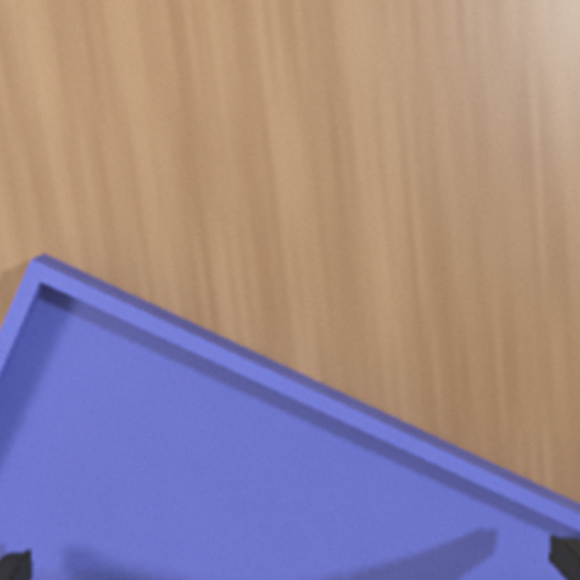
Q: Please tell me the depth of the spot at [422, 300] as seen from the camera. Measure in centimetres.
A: roughly 13.3 cm
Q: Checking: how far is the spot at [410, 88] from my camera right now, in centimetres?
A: roughly 12.8 cm
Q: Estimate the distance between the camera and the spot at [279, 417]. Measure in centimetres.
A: roughly 12.9 cm
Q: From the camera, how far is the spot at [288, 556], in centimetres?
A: roughly 13.3 cm
